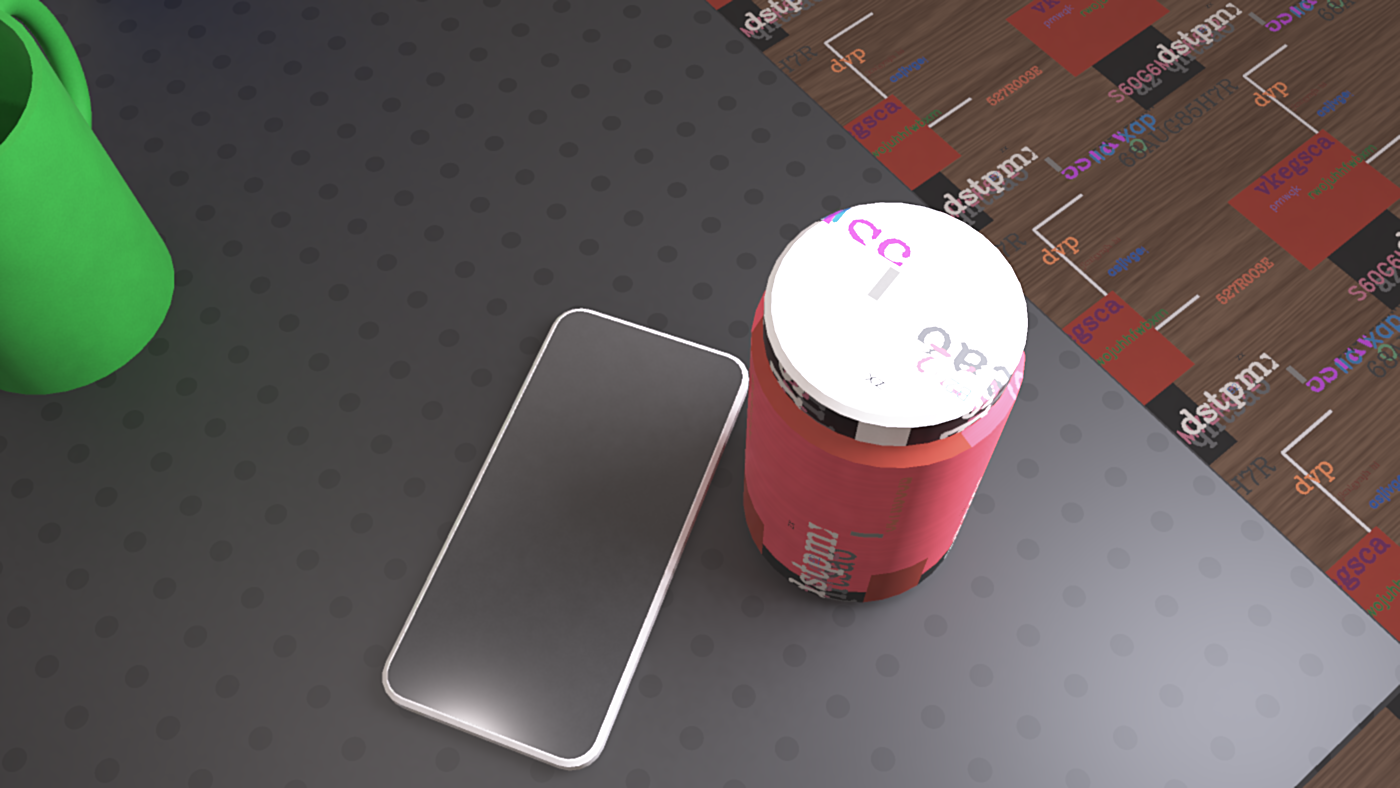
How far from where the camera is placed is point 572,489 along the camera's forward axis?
18.18 inches

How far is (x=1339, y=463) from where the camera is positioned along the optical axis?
3.928 feet

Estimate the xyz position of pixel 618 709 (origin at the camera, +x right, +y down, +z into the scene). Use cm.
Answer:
(-2.6, 10.2, 43.1)

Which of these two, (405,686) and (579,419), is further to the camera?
(579,419)

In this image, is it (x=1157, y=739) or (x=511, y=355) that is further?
(x=511, y=355)

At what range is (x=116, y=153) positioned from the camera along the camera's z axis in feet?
1.781

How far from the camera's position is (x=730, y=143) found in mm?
542

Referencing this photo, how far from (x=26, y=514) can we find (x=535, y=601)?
18.6 cm

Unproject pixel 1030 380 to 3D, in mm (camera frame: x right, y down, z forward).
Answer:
(122, -5, 490)

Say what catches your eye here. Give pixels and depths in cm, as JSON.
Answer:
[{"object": "jar", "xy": [877, 396], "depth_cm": 33.7}]

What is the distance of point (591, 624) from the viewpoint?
43.9 centimetres

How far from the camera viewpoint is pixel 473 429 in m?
0.482

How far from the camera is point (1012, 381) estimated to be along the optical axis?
358mm

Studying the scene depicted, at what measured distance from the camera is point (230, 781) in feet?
1.392

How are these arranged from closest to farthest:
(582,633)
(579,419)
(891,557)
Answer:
(891,557), (582,633), (579,419)

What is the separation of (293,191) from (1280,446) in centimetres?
97.2

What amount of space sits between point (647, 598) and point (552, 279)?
0.138 m

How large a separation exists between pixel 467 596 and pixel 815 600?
117 mm
